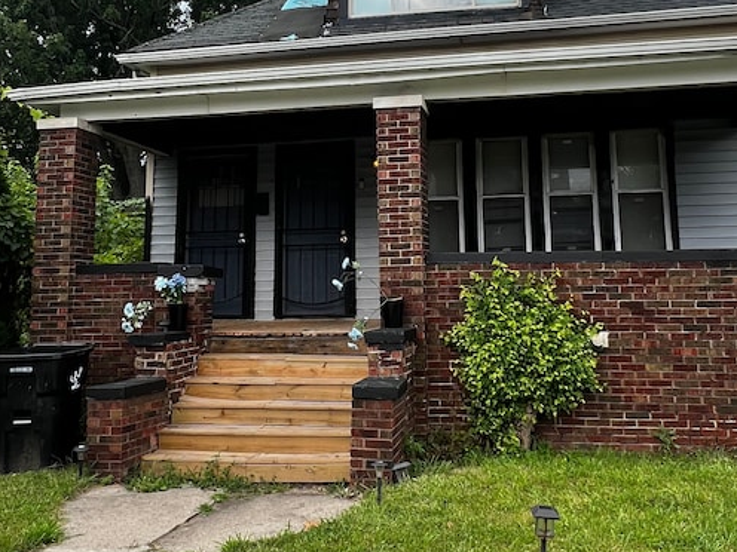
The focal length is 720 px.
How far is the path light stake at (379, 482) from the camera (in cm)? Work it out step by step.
Edges: (376, 460), (380, 504)
True span ≈ 28.0 cm
Span in the image = √((380 - 376)² + (504 - 460)²) = 44 px
Depth = focal length × true span / span in the image = 720 × 28.0 / 44 = 458.2 cm
